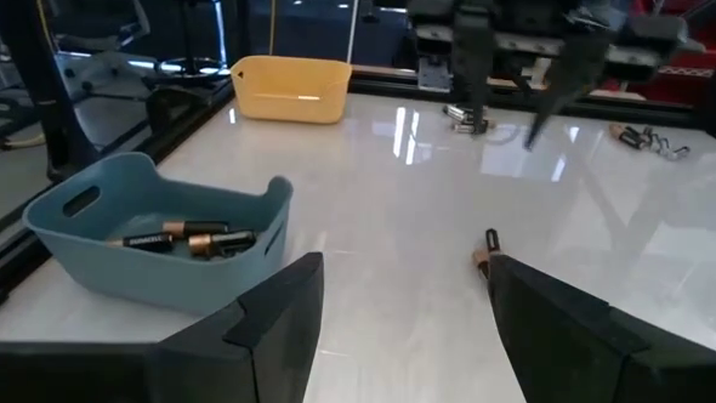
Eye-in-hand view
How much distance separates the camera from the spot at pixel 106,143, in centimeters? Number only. 210.4
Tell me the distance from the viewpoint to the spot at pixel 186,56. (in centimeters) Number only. 277.3
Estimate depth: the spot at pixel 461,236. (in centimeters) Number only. 34.3
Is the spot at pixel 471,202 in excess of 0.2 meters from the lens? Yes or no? Yes
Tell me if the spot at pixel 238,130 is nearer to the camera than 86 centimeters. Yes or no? Yes
